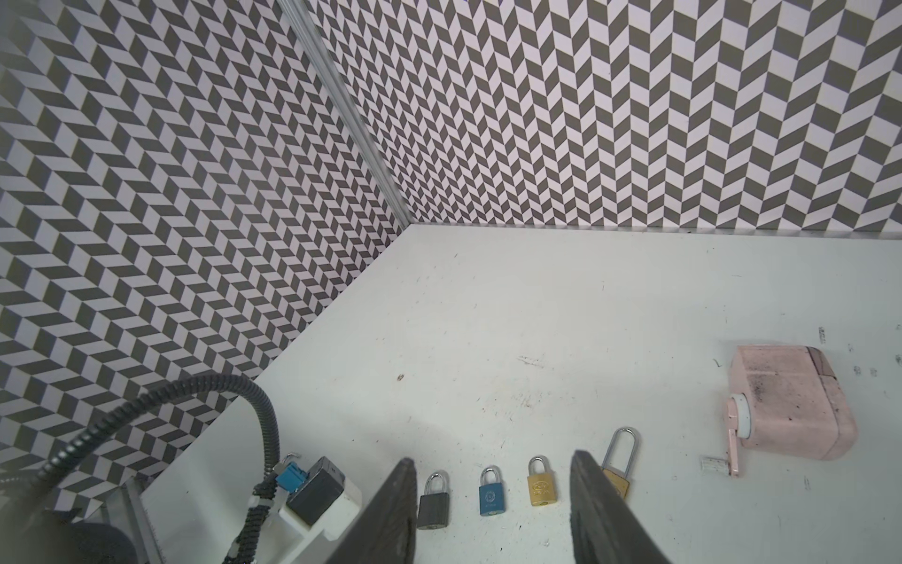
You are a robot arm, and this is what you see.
| the pink box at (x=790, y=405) L/R of the gripper | right |
| fingertips to the pink box along approach axis | 0.120 m |
| the long-shackled brass padlock separation from fingertips | 0.269 m |
